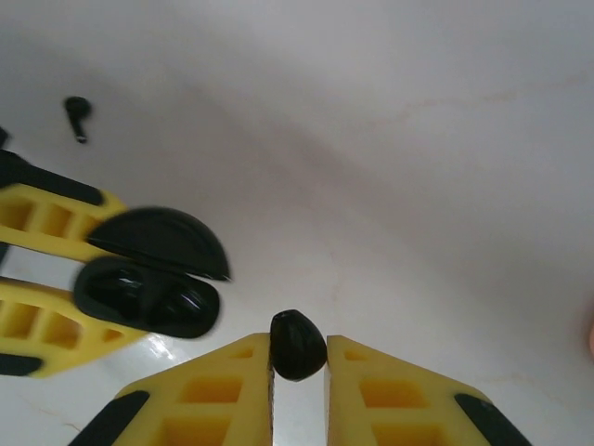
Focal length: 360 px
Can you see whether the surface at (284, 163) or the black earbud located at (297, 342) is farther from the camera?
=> The surface at (284, 163)
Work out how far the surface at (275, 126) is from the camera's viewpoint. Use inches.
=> Roughly 9.4 inches
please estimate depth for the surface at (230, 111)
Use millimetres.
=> Roughly 246 millimetres
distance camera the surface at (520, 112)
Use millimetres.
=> Roughly 221 millimetres
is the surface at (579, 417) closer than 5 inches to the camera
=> No
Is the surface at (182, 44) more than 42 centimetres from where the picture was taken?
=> No
